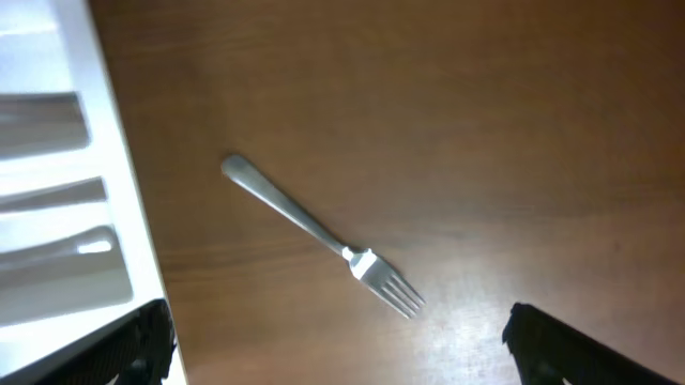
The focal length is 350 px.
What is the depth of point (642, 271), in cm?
31.3
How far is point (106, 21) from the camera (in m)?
0.240
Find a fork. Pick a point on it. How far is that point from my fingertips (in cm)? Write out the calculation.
Where the fingertips would meet: pixel (338, 318), depth ≈ 9.5 cm
Fork: pixel (371, 271), depth ≈ 28.7 cm
Ahead = object depth − fingertip depth = 28.7 − 9.5 = 19.2 cm
Right of the fingertips ≈ 2.7 cm
Down from the fingertips ≈ 3.1 cm
Total distance = √(ahead² + right² + down²) = √(19.2² + 2.7² + 3.1²) = 19.6 cm
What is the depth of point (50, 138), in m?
0.246
